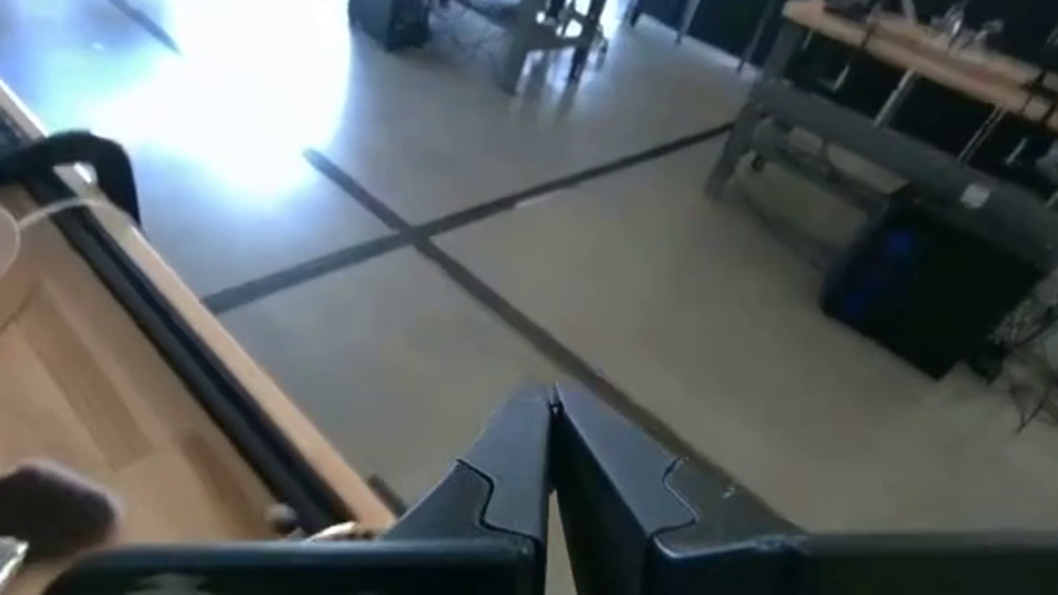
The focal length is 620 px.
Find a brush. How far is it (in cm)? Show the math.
Position in the image: (35, 504)
Edge pixels: (36, 462), (36, 559)
Apparent span = 559 − 462 = 97 px
Real span ≈ 4.4 cm
Depth = focal length × real span ÷ apparent span = 620 × 4.4 ÷ 97 = 28.1 cm
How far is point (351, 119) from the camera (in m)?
2.511
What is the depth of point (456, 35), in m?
3.402
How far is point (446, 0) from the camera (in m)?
3.263
